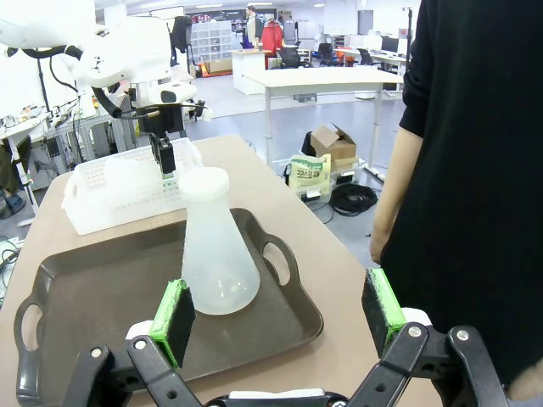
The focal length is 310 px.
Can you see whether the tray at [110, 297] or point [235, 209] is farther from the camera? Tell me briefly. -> Point [235, 209], by depth.
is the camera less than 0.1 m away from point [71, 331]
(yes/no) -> no
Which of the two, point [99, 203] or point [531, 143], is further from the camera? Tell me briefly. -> point [99, 203]
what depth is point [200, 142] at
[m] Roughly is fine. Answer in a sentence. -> It's about 0.89 m away.
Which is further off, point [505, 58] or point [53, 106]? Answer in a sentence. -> Point [53, 106] is more distant.
